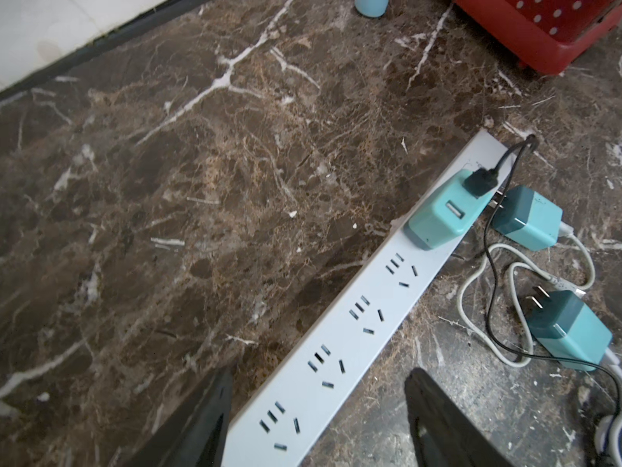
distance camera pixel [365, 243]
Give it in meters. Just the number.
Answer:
0.232
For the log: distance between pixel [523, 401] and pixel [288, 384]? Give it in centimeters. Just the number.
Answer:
19.4
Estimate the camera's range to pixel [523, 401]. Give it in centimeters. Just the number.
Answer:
20.7
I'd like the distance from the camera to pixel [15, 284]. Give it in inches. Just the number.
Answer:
7.6
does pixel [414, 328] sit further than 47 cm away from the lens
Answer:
No.
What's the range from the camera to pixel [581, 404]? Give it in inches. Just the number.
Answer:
8.3
